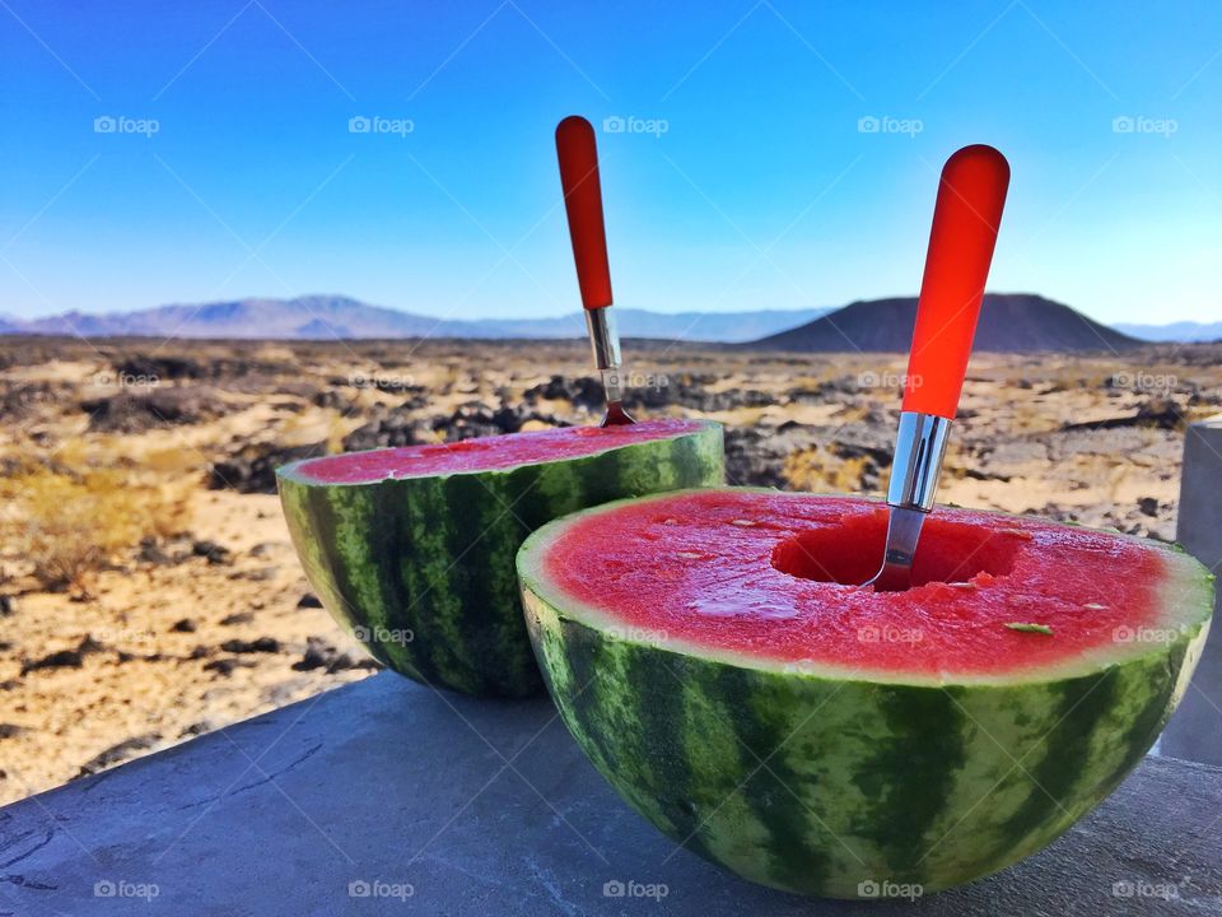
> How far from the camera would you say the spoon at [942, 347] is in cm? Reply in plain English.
36 centimeters.
